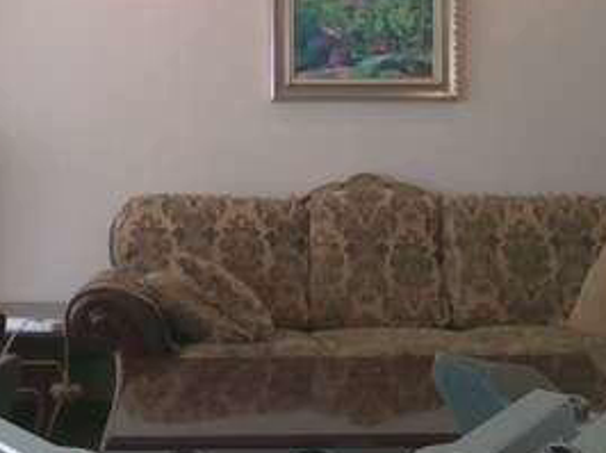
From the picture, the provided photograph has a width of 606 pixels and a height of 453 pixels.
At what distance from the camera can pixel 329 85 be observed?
12.334 ft

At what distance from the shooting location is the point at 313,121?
12.334 feet

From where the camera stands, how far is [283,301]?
3414mm

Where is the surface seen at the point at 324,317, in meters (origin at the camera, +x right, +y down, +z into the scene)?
(0.072, 0.340, 3.442)

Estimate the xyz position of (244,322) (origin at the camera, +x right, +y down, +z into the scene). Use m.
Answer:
(-0.195, 0.311, 2.956)

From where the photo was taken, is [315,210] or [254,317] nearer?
[254,317]

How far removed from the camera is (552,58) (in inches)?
152.68

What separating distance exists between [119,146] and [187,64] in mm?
444

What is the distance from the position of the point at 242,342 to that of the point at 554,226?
4.464 feet

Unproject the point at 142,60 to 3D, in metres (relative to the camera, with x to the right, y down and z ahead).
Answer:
(-0.669, -0.690, 3.657)

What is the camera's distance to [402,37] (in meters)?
3.793

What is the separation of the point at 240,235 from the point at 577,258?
1.273 metres

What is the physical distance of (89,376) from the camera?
293.8cm

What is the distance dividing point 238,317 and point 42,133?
1279mm

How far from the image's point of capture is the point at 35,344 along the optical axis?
109.37 inches

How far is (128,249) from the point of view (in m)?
3.386

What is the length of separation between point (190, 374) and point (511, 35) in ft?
7.539

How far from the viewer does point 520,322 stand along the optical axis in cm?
350.9

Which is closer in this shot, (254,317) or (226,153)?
(254,317)

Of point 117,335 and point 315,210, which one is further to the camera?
point 315,210

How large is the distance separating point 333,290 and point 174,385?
143.2 centimetres
